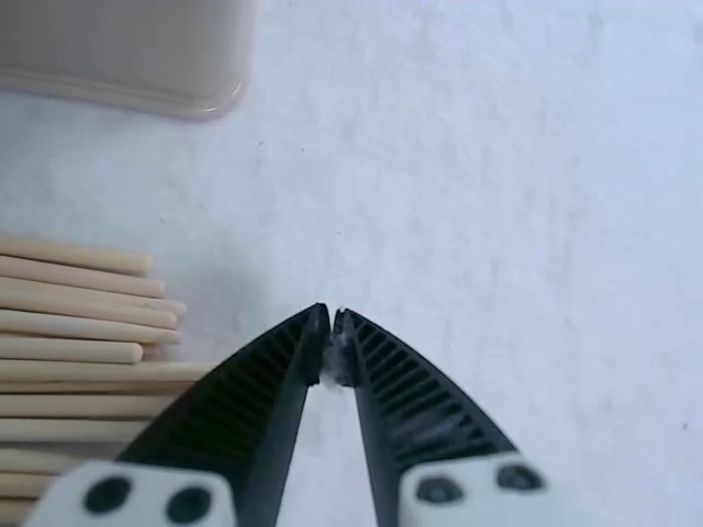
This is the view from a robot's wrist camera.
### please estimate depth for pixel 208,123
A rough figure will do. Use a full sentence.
The distance from the camera to pixel 208,123 is 8 in.

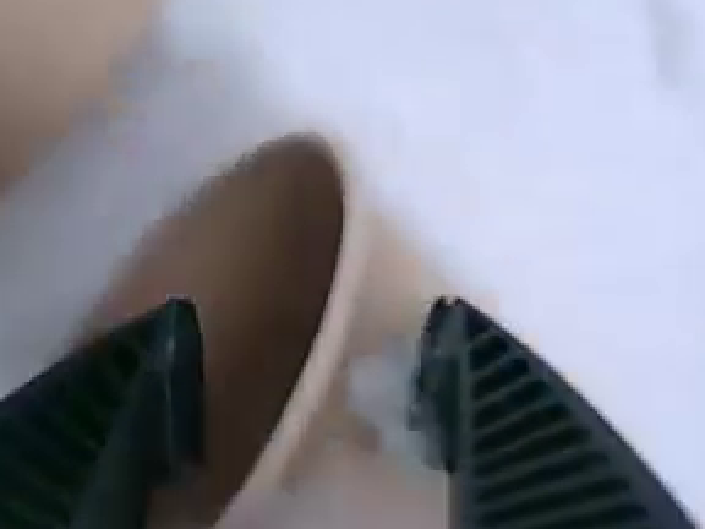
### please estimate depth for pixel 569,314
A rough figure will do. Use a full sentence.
The distance from the camera to pixel 569,314 is 7 in.

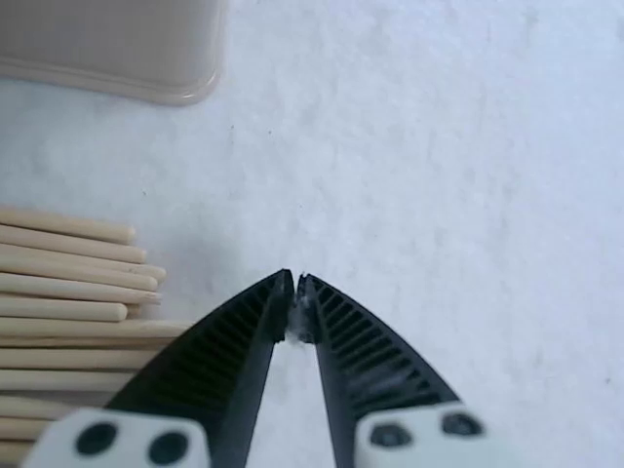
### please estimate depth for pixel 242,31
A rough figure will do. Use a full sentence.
The distance from the camera to pixel 242,31 is 8 in.

